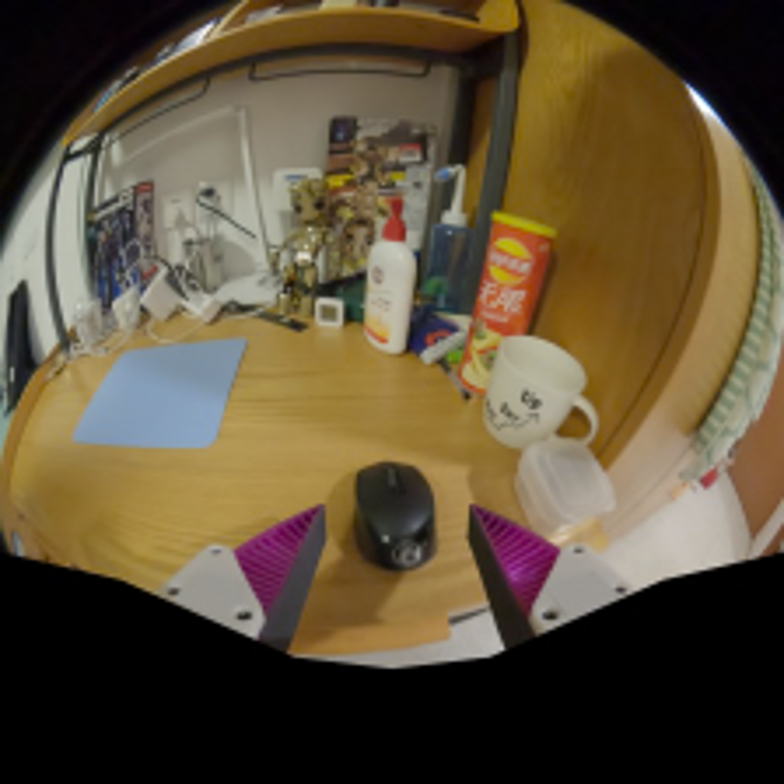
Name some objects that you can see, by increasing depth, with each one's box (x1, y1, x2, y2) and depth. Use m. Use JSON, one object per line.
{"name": "black computer mouse", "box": [354, 462, 438, 570], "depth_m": 0.192}
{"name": "clear plastic container", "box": [514, 438, 616, 536], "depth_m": 0.212}
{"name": "white mug", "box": [483, 336, 598, 448], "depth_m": 0.245}
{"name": "red chip canister", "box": [458, 214, 556, 396], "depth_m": 0.251}
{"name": "blue mouse pad", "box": [74, 340, 248, 448], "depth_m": 0.306}
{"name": "white lotion bottle", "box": [364, 200, 416, 354], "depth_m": 0.339}
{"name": "gold robot figurine", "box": [270, 178, 332, 315], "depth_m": 0.414}
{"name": "blue pump bottle", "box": [420, 164, 472, 312], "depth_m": 0.428}
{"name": "white power adapter", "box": [182, 294, 220, 322], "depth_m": 0.429}
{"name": "white power adapter", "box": [140, 270, 182, 322], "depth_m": 0.437}
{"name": "small white digital clock", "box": [315, 298, 343, 326], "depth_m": 0.451}

